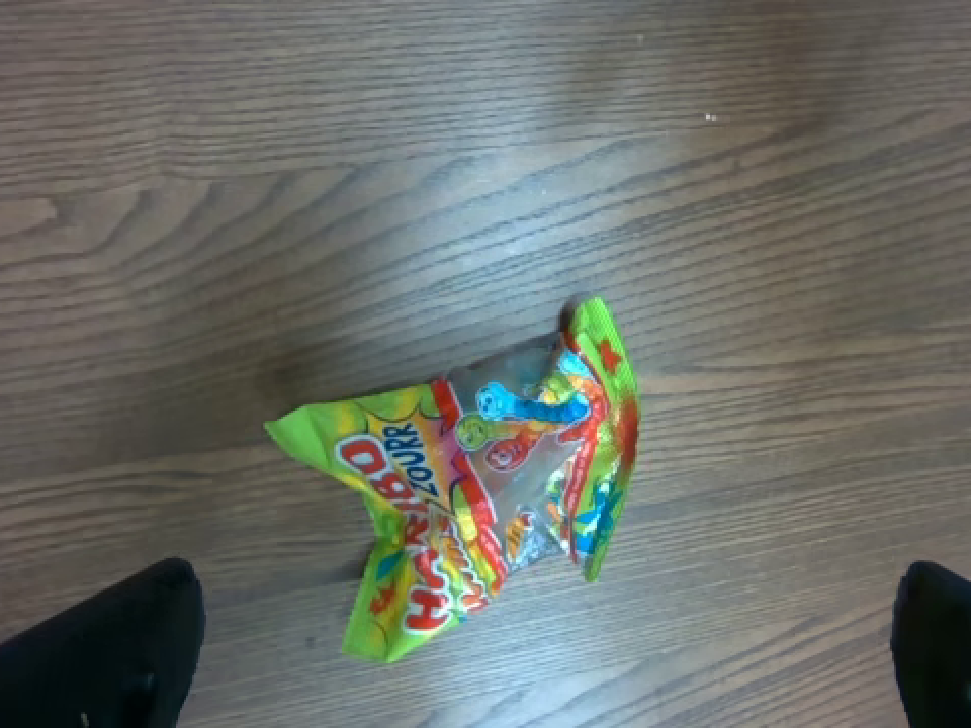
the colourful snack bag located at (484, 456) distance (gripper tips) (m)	0.193
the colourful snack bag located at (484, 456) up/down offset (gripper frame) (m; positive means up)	-0.089
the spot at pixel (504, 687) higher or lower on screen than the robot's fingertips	lower
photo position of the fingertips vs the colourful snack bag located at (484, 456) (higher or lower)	lower
